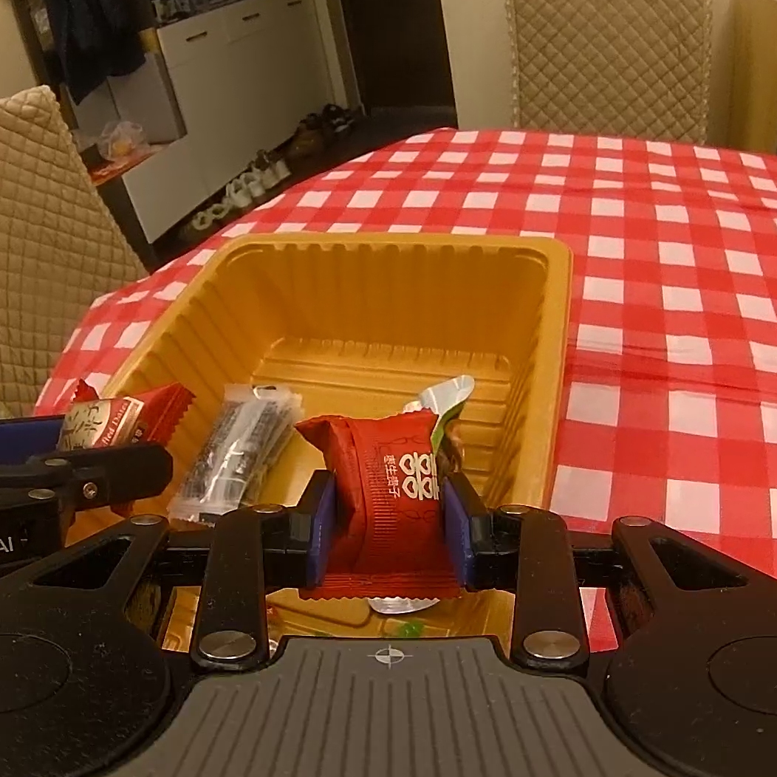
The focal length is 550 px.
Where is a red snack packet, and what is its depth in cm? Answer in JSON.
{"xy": [388, 540], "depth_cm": 12.8}
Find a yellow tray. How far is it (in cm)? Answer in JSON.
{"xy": [359, 323], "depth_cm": 34.7}
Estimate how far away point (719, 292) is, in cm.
33.4
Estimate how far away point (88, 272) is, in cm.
88.7
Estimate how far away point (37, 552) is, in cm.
10.8
